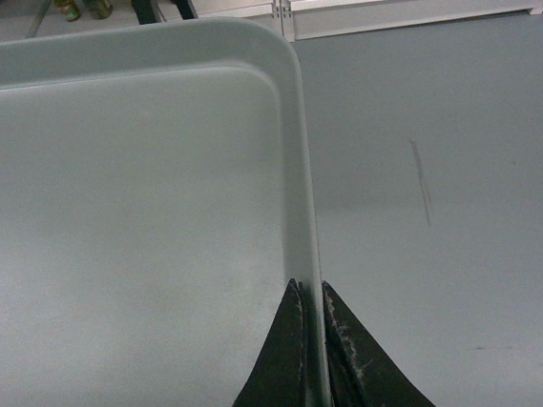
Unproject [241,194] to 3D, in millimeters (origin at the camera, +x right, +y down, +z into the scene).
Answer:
(-9, -3, 121)

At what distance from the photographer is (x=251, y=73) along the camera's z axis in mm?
136

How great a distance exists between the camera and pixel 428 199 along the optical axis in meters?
1.04

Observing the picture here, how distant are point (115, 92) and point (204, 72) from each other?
3.5cm

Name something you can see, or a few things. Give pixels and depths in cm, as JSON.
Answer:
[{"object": "silver tray", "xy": [120, 228], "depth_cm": 12.3}]

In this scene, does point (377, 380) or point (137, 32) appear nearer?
point (377, 380)

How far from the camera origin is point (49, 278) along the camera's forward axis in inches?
4.47

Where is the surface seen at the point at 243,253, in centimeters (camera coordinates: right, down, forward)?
(-0.8, 1.5, 11.3)

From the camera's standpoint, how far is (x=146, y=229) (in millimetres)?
122

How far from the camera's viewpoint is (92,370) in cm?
9.9

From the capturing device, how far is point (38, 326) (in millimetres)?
106

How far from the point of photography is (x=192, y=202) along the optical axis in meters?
0.12

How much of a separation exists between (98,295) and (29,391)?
0.093 ft

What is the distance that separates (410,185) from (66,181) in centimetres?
104.1

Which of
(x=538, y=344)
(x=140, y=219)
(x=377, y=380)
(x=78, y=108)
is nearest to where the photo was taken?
(x=377, y=380)

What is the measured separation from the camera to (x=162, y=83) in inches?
5.51
